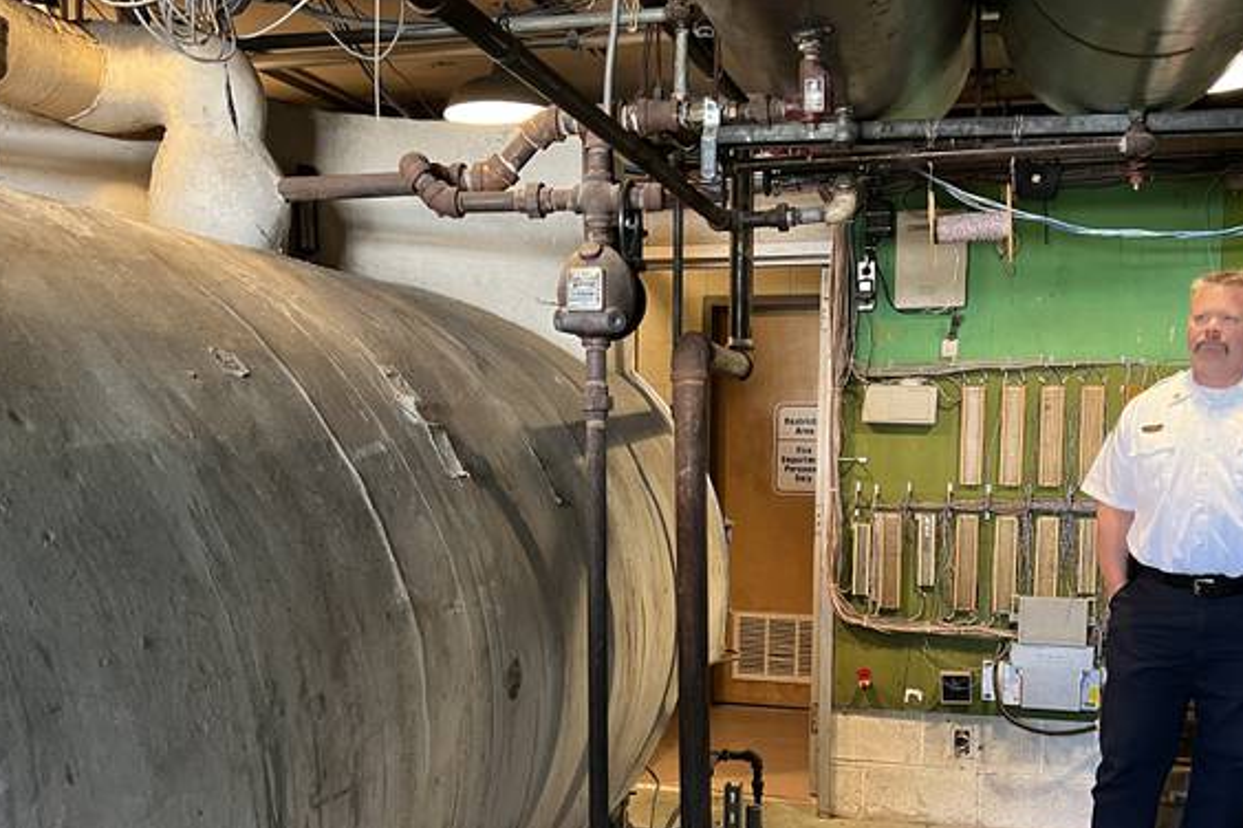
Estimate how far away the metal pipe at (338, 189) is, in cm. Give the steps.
Edges: (279, 190), (409, 185)
Physical size: about 24.5 cm
Apparent size = sqrt((409 - 279)^2 + (190 - 185)^2) = 130 px
Focal length: about 1290 px
Depth = focal length * physical size / apparent size = 1290 * 24.5 / 130 = 243.1 cm
